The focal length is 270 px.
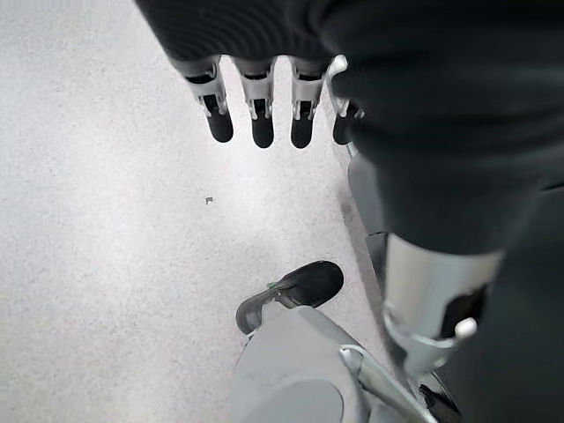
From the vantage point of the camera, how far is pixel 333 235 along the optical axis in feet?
1.747

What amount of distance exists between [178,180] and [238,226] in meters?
0.145

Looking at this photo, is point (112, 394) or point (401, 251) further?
point (112, 394)

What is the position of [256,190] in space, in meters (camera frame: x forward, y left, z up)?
(0.541, 0.064, 0.072)

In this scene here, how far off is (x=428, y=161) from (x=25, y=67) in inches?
30.33

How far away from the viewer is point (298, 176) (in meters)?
0.557

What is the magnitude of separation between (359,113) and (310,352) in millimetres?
139

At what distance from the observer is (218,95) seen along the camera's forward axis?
0.142m

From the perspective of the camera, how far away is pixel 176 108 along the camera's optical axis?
21.86 inches

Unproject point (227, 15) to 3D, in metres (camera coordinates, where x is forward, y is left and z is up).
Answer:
(0.067, 0.015, 0.051)

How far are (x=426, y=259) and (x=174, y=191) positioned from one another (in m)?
0.518

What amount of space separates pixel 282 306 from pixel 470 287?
35.0cm

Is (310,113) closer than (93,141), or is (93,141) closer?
(310,113)

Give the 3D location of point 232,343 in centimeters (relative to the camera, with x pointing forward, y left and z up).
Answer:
(47.5, 9.6, -20.0)

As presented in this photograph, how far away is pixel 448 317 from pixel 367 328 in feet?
1.442

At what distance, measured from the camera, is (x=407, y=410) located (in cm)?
13.5

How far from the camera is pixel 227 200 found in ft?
1.740

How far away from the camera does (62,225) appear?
1.601 feet

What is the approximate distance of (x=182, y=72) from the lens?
0.350 ft

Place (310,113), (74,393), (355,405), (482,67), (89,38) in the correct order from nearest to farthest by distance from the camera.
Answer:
(482,67)
(355,405)
(310,113)
(74,393)
(89,38)

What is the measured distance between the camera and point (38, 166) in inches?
19.69

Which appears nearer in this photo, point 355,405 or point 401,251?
point 401,251

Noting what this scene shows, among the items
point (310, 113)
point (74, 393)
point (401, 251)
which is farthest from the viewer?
point (74, 393)
